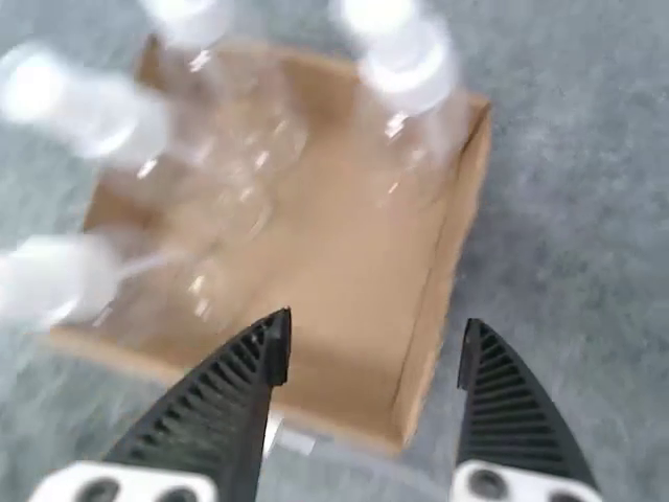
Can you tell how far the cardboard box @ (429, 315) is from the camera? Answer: about 0.211 m
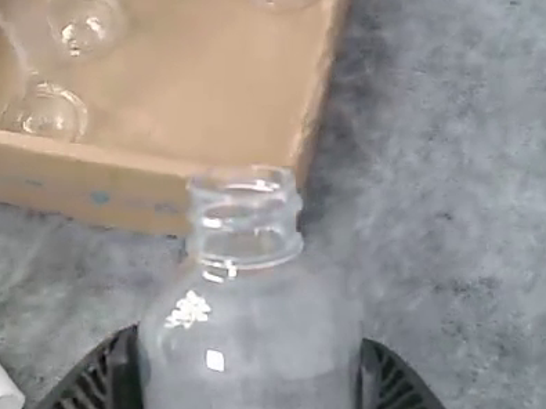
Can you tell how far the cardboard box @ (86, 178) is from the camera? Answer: about 0.198 m
